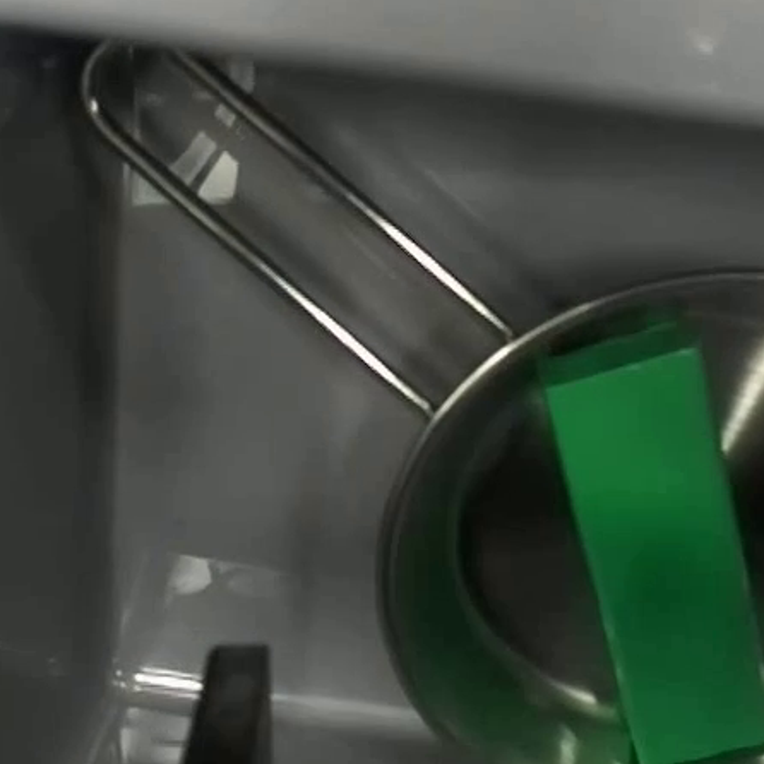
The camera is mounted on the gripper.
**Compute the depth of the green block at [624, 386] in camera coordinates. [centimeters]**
22.3 centimeters

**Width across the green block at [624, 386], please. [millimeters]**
29 millimeters

